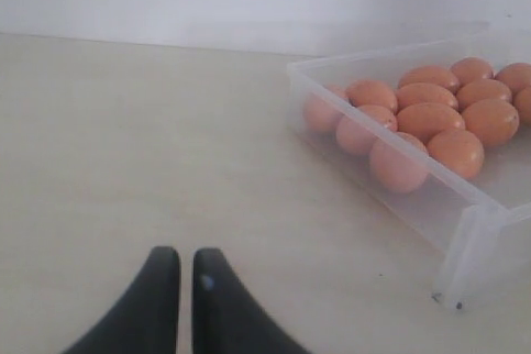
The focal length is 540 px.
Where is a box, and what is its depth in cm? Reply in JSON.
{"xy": [486, 223], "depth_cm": 29.1}
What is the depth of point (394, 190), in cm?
38.9
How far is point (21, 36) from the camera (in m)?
0.68
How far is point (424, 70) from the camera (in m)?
0.47
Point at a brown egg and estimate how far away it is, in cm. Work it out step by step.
Position in the image: (490, 119)
Edges: (476, 104), (510, 138)
Apparent span = √((510 − 476)² + (138 − 104)²) = 48 px
Real span ≈ 3.9 cm
Depth = focal length × real span ÷ apparent span = 540 × 3.9 ÷ 48 = 43.9 cm
